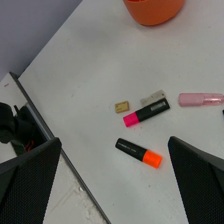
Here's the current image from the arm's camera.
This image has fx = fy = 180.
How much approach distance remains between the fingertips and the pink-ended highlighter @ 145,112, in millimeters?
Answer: 178 millimeters
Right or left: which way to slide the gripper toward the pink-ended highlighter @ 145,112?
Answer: right
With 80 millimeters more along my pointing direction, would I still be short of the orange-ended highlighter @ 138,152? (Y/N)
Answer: Y
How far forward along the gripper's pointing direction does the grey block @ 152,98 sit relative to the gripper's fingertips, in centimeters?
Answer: 20.9 centimeters
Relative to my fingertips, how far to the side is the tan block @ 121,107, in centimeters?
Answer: 1.5 centimeters right
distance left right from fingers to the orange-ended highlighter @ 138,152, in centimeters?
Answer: 4.7 centimeters right
